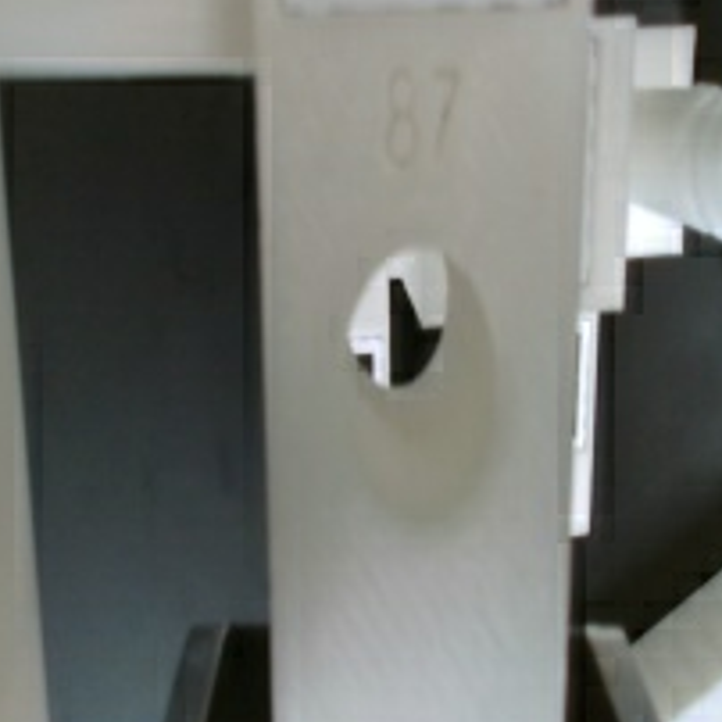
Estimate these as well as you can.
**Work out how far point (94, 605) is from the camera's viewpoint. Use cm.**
21.9 cm

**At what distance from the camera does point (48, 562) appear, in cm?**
21.5 cm

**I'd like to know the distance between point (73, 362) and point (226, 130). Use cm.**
7.3 cm

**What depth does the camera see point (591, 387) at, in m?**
0.199 m

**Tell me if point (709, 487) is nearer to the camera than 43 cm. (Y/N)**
Y

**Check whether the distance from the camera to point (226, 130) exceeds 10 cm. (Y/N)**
Y

